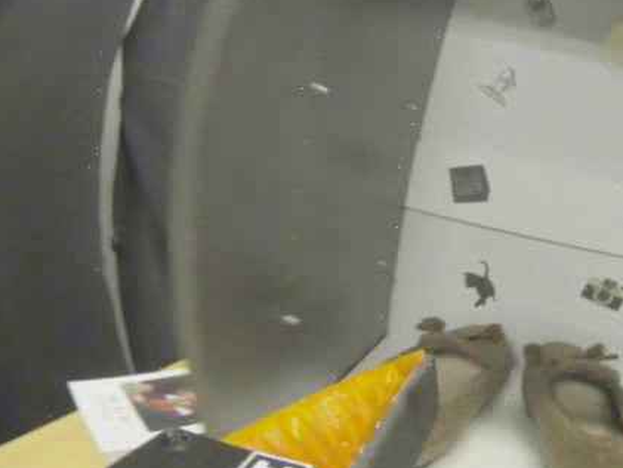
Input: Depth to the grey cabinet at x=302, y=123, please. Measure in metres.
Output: 0.27 metres
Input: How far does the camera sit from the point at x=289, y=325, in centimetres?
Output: 32 centimetres
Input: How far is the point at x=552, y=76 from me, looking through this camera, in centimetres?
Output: 38 centimetres
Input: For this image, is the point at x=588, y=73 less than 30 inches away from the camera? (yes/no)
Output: Yes
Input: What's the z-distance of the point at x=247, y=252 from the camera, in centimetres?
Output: 26 centimetres
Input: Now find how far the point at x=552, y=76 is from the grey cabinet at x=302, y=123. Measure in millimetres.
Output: 264 millimetres
